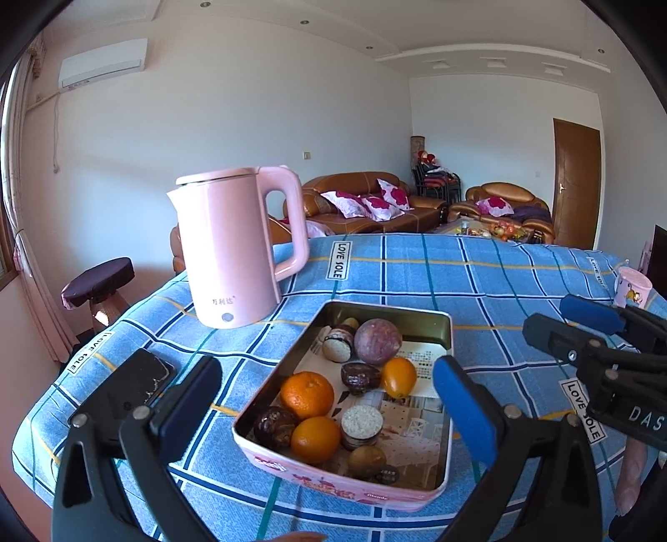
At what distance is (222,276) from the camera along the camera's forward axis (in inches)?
12.54

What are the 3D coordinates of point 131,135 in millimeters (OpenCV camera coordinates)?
(-1567, -1205, 1321)

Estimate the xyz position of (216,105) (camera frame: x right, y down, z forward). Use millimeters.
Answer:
(-996, -1632, 1734)

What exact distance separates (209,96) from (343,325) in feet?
8.082

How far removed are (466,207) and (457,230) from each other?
4.987ft

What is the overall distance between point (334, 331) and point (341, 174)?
2.830 m

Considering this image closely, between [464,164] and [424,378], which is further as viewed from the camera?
[464,164]

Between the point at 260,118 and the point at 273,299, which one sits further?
the point at 260,118

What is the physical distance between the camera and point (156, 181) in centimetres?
163.0

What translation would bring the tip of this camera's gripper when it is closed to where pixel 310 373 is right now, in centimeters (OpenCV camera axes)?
(-1.3, 4.3, 8.4)

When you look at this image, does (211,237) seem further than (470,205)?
No

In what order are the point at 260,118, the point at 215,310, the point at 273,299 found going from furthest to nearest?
1. the point at 260,118
2. the point at 273,299
3. the point at 215,310

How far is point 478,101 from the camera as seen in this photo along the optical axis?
2.793 metres

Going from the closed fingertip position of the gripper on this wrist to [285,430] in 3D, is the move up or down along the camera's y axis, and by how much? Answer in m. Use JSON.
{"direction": "down", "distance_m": 0.075}

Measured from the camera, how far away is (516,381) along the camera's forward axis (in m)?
0.204

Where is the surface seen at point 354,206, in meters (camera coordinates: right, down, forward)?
(0.260, -0.734, 2.281)

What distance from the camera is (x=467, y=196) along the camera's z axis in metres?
3.309

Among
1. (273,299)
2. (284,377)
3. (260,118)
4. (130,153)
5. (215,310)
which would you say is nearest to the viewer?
(284,377)

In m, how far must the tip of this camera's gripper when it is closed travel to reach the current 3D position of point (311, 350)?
0.154

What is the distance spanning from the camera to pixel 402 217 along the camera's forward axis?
101.05 inches

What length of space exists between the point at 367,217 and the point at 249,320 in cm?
212.8

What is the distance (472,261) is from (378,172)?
125.25 inches

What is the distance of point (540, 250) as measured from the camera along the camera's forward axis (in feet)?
1.304

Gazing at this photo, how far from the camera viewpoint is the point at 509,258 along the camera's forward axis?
1.318 feet

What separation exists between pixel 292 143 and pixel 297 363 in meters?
2.706

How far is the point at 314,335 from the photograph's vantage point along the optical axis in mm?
288

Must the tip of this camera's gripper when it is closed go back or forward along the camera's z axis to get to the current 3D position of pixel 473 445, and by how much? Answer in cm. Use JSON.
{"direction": "back", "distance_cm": 6.7}
